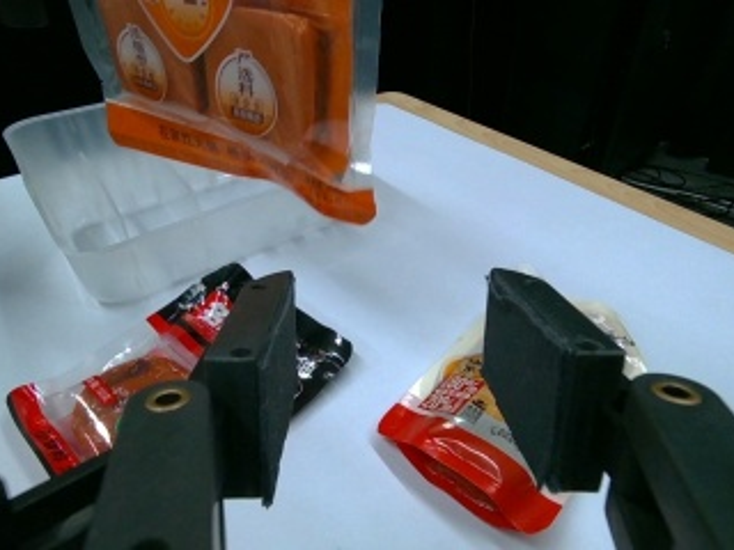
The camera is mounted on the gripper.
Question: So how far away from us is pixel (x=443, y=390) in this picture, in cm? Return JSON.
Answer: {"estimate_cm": 26.0}

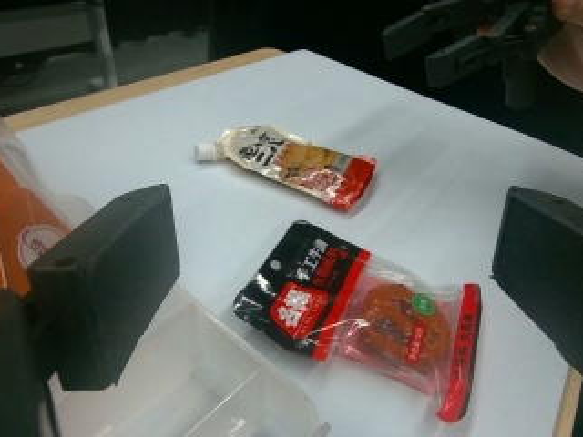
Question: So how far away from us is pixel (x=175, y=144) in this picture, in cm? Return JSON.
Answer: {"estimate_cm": 41.9}

